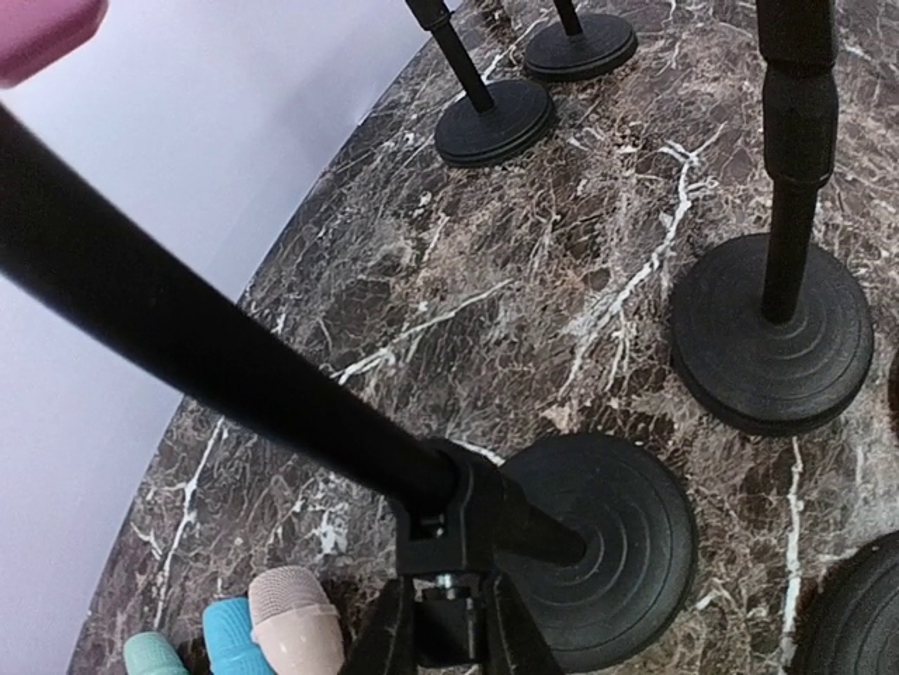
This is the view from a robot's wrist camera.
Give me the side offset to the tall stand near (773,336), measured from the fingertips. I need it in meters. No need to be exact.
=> 0.15m to the right
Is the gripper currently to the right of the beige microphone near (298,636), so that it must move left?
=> yes
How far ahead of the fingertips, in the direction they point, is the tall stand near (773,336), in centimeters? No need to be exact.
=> 11cm
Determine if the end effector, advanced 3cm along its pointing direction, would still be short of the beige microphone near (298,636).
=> yes
